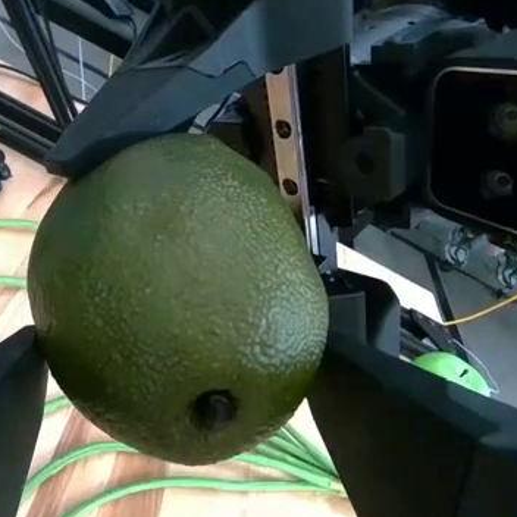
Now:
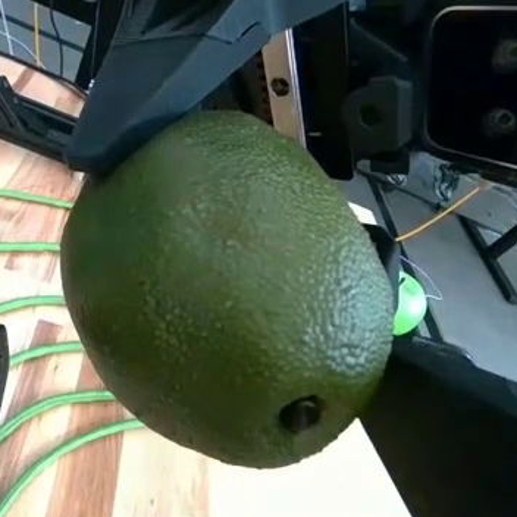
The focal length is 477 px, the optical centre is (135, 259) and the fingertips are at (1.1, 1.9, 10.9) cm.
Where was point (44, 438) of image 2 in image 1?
[88, 483]
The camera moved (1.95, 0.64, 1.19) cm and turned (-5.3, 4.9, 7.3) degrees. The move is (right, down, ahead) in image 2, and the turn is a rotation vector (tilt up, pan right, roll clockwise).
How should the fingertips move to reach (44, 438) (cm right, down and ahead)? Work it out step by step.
Match in image 1: (88, 483)
Lens distortion: small
Corrected for the turn = (88, 483) rotated by (5.3, -4.9, -7.3) degrees = (74, 440)
Disparity in x = 74 - 44 = 30 px
Pixels from centre = 74 - 135 = -61 px
Depth = (focal length * move right - pixels from centre * move ahead) / disparity = (477 * 1.95 - (-61) * 1.19) / 30 = (930.15 - (-72.59)) / 30 = 1002.74 / 30 = 33.4 cm
Right of the camera = (x - centre x) * depth / focal length = (44 - 135) * 33.4 / 477 = -6.4 cm
Down from the camera = (y - centre y) * depth / focal length = (438 - 259) * 33.4 / 477 = 12.5 cm
From the fingertips = (right, down, depth) - fingertips = (-6.4, 12.5, 33.4) - (1.1, 1.9, 10.9) = (-7.5, 10.6, 22.5) cm
Between the fingers? no
